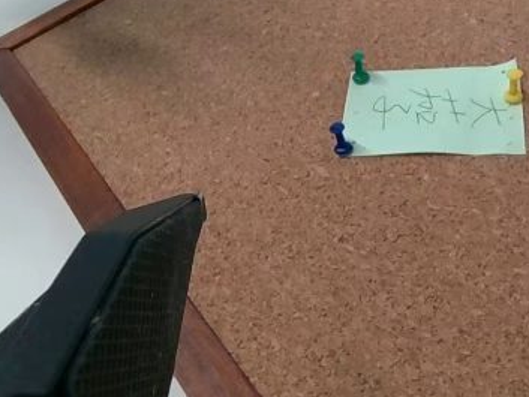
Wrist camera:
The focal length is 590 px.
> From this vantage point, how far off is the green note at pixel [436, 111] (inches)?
9.7 inches
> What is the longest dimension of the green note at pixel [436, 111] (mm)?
75 millimeters
